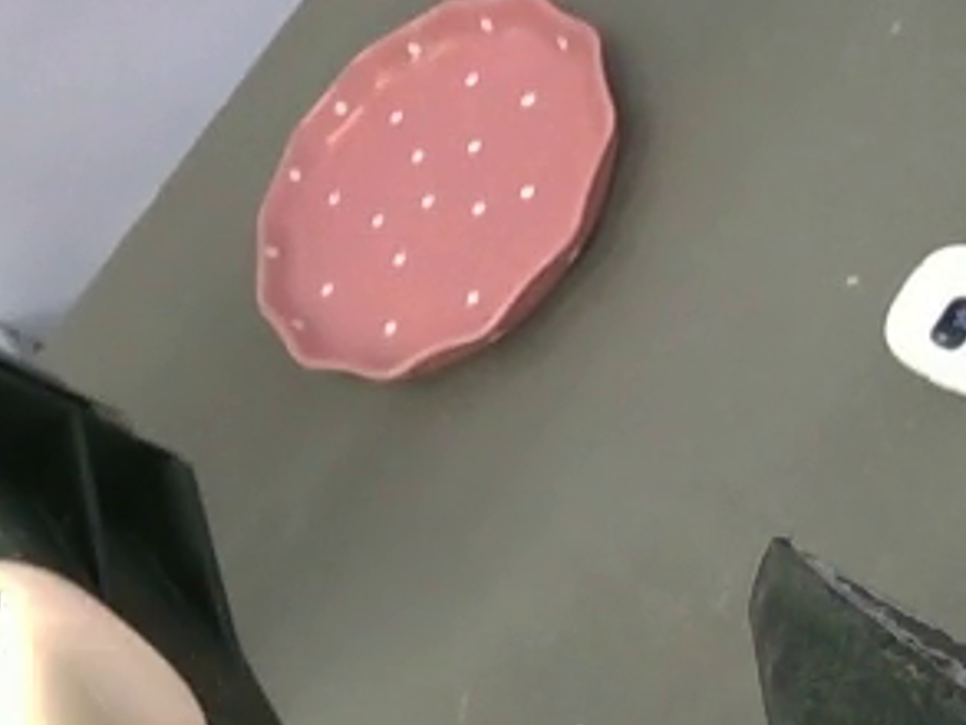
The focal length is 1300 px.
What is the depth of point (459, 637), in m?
0.502
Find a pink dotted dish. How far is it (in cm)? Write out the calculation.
Location: (436, 182)
Endpoints: (285, 342), (595, 32)
Apparent size = sqrt((595 - 285)**2 + (342 - 32)**2) = 438 px
Physical size ~ 19.5 cm
Depth = focal length * physical size / apparent size = 1300 * 19.5 / 438 = 57.9 cm
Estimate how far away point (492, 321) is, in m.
0.529
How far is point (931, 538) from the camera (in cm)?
40.6
